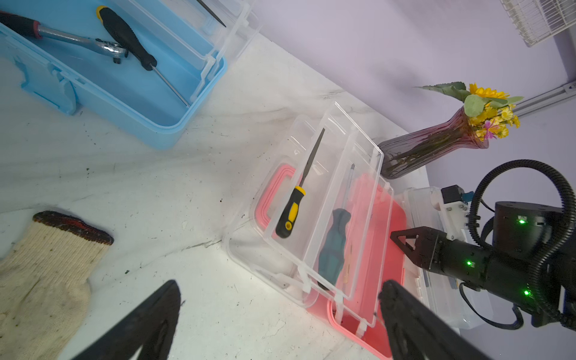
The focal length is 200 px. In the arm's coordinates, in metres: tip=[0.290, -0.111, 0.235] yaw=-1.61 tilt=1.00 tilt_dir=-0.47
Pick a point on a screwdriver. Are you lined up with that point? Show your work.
Screwdriver: pixel (118, 29)
Where the gripper would land if lowered vertically: (193, 276)
Error right in the picture ≈ -0.153 m
Error up in the picture ≈ 0.298 m
Picture right, in the arm's axes = (cos(yaw), sin(yaw)) = (cos(-1.61), sin(-1.61)) = (-0.039, -0.999)
Picture up, in the arm's axes = (-sin(yaw), cos(yaw)) = (0.999, -0.039)
Move = error right * picture right + error up * picture up = -0.153 * (-0.039, -0.999) + 0.298 * (0.999, -0.039) = (0.304, 0.141) m
Target = tip + move = (0.290, -0.111) + (0.304, 0.141) = (0.594, 0.030) m
Distance to move = sqrt(0.304^2 + 0.141^2) = 0.335 m
Lined up (within 0.02 m)? 0.335 >= 0.02, so no
